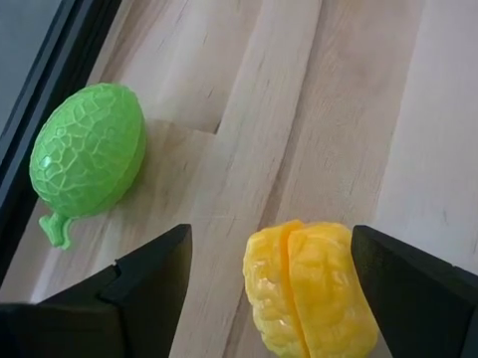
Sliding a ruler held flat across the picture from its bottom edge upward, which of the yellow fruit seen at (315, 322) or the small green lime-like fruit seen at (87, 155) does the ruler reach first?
the yellow fruit

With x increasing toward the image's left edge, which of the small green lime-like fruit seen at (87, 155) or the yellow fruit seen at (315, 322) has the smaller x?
the yellow fruit

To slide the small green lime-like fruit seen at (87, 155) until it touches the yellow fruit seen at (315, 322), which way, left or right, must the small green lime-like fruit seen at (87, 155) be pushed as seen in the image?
right

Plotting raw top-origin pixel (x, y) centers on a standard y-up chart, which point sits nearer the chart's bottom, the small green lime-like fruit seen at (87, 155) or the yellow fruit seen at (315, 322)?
the small green lime-like fruit

